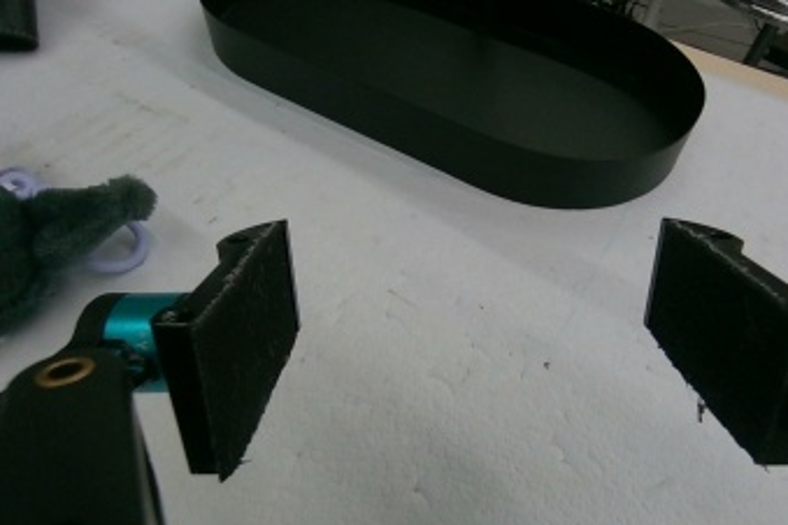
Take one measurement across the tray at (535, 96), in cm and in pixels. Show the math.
Actual size ≈ 20.7 cm
Edge pixels: (298, 104), (703, 104)
Apparent size = 703 − 298 = 405 px
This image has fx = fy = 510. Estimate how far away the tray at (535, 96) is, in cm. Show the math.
Distance from the camera = focal length × actual size ÷ apparent size = 510 × 20.7 ÷ 405 = 26.1 cm
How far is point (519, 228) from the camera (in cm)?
22.1
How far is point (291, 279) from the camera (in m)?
0.114
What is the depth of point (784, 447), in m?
0.080
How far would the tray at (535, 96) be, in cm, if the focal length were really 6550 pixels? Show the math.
Distance from the camera = focal length × actual size ÷ apparent size = 6550 × 20.7 ÷ 405 = 334.8 cm
